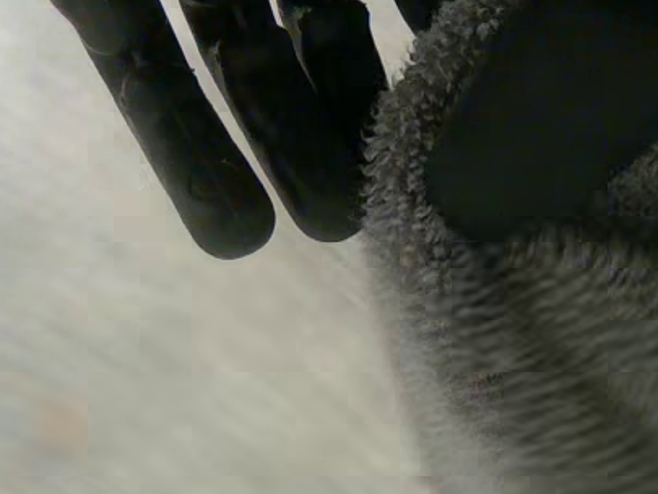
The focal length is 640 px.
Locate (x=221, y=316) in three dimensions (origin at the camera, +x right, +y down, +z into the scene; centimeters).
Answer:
(-8.5, 5.5, 52.5)

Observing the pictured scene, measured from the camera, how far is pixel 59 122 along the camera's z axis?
1.830 ft

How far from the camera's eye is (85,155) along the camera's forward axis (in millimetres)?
552

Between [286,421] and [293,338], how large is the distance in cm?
6.5

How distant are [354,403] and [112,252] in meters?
0.229

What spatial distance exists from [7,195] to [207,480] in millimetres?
276

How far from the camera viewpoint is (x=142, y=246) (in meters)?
0.535

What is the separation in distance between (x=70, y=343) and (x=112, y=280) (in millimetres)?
57

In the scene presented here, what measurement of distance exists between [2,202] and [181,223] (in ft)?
0.454

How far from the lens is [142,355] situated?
51.2 cm

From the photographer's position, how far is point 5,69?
56.7 cm

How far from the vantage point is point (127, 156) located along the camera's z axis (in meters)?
0.554

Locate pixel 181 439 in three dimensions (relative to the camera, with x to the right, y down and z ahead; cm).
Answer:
(-11.1, 14.6, 49.8)

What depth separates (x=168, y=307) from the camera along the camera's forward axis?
52.4 centimetres

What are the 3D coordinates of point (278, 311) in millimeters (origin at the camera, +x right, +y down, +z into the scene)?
(-40, 52, 529)

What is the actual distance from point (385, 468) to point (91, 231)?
30.2 cm

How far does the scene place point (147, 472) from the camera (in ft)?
1.607

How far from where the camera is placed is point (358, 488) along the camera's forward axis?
0.497 meters
